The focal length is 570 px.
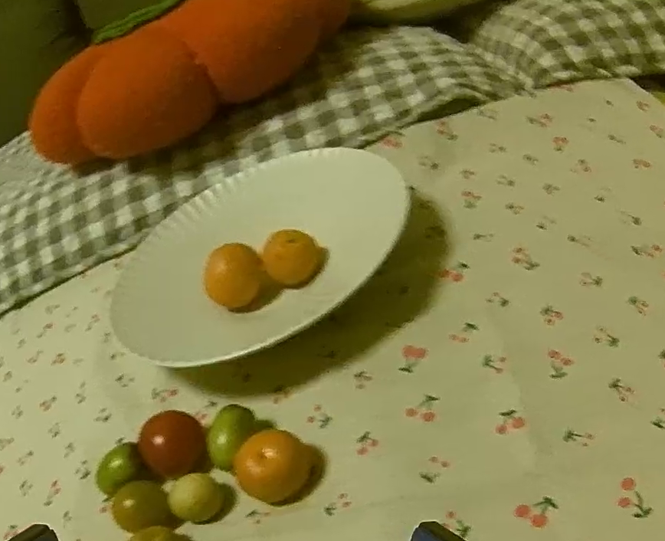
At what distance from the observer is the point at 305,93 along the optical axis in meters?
0.505

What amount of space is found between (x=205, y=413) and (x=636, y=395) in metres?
0.231

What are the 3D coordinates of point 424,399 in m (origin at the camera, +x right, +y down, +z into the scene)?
(0.045, 0.060, 0.268)

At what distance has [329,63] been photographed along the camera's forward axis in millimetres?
535

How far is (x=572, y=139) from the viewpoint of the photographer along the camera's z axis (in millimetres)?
386

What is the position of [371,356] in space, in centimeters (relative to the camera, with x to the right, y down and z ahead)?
(2.1, 4.5, 30.1)

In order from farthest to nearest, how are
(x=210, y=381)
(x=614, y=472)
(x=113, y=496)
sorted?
1. (x=210, y=381)
2. (x=113, y=496)
3. (x=614, y=472)

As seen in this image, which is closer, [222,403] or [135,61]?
[222,403]

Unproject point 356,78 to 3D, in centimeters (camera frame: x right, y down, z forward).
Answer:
(2.6, -17.5, 50.0)

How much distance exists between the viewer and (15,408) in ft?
1.281

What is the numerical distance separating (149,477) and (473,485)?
0.562 feet

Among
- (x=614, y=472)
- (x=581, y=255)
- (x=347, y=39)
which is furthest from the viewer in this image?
(x=347, y=39)

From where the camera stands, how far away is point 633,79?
1.448 ft

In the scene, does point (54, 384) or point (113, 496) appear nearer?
point (113, 496)

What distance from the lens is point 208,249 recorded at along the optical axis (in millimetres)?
417

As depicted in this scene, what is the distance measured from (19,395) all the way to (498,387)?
1.188 feet

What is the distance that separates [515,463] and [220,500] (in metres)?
0.139

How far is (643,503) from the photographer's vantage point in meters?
0.190

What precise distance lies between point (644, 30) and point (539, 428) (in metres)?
0.412

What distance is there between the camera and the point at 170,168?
1.637 ft

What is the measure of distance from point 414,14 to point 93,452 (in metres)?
0.545

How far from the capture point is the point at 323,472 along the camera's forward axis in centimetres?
25.5
